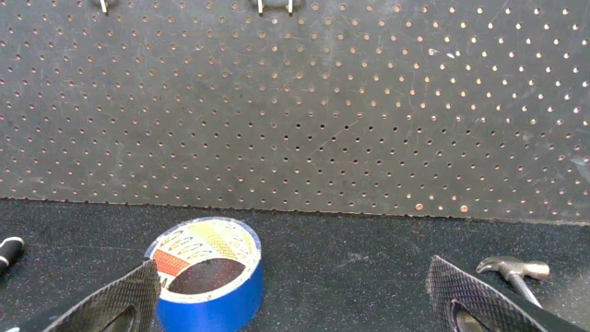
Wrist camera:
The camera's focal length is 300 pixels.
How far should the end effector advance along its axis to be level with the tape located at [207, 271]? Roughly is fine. 13 centimetres or so.
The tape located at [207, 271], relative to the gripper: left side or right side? Left, no doubt.
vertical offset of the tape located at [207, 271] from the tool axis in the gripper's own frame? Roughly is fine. It's 15 centimetres down in the gripper's frame.
